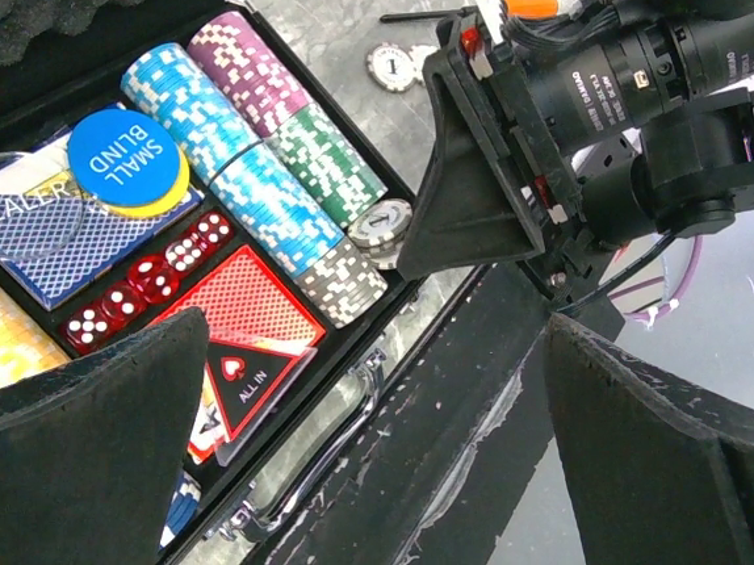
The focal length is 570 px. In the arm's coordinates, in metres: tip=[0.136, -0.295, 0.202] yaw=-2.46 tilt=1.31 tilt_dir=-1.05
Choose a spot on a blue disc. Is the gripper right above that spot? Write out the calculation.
Blue disc: pixel (122, 153)
Where the gripper would land: (225, 389)
Gap right in the image ≈ -0.064 m
Gap up in the image ≈ 0.106 m
Image right, in the arm's axes = (cos(yaw), sin(yaw)) = (cos(-2.46), sin(-2.46)) = (-0.777, -0.630)
Image up, in the arm's axes = (-sin(yaw), cos(yaw)) = (0.630, -0.777)
Move = gap right × image right + gap up × image up = -0.064 × (-0.777, -0.630) + 0.106 × (0.630, -0.777) = (0.117, -0.042) m
Target = tip + move = (0.136, -0.295) + (0.117, -0.042) = (0.253, -0.337) m
Distance to move = √(0.117² + (-0.042)²) = 0.124 m
Lined up (within 0.02 m)? 0.124 ≥ 0.02, so no
